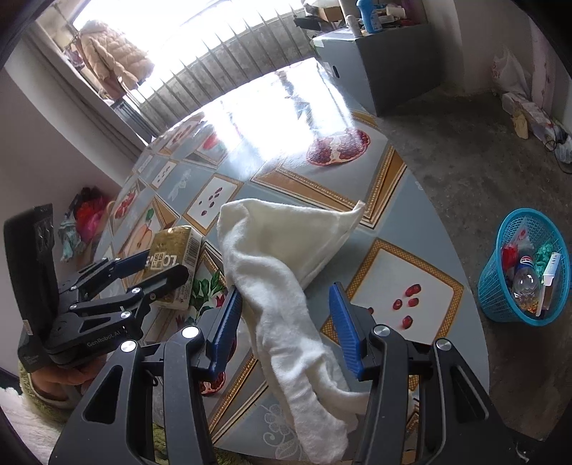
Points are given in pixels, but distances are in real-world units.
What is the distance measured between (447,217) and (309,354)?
0.664m

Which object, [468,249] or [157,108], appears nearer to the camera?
[468,249]

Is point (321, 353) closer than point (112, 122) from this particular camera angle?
Yes

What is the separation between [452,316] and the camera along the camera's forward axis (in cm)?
8.8

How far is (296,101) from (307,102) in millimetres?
23

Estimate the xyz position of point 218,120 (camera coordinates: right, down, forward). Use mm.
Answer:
(-122, -217, 360)

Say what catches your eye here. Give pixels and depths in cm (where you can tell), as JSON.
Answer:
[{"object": "white cloth", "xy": [282, 286], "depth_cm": 11.5}, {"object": "blue basket", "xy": [500, 297]}]

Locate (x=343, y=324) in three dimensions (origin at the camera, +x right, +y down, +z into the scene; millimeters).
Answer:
(26, 38, 87)

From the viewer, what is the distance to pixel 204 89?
185.9 centimetres

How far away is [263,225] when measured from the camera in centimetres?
13.4

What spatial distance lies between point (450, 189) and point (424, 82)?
69.6 centimetres

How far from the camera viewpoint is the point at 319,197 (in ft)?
0.547

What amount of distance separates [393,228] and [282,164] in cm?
12.4

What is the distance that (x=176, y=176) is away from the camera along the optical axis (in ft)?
1.041

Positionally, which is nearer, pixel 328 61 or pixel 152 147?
pixel 152 147

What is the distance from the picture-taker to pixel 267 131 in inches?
9.99

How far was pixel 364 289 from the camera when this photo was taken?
119mm

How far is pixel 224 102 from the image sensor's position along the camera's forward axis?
412 mm
